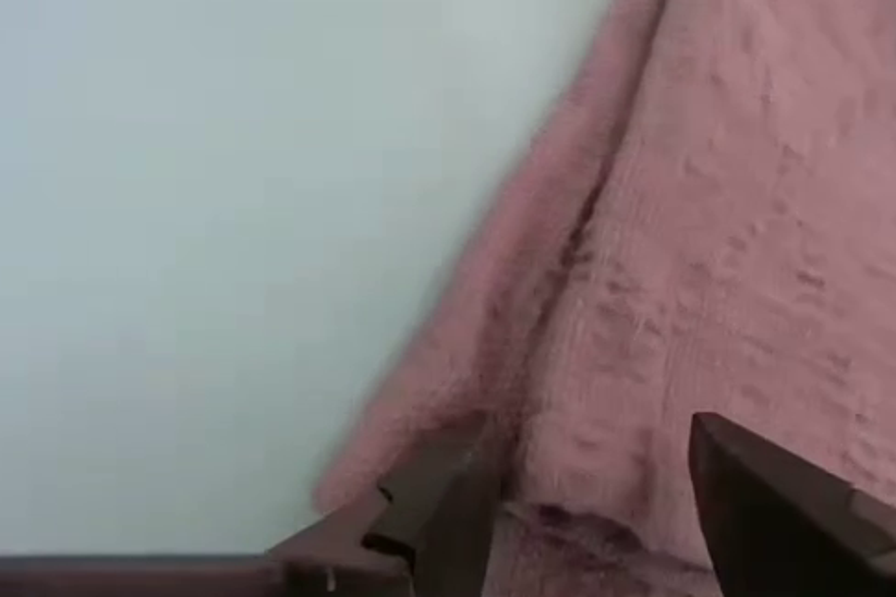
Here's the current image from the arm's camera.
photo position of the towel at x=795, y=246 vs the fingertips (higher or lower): higher
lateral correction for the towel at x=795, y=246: right
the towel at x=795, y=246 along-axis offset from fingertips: 0.059 m
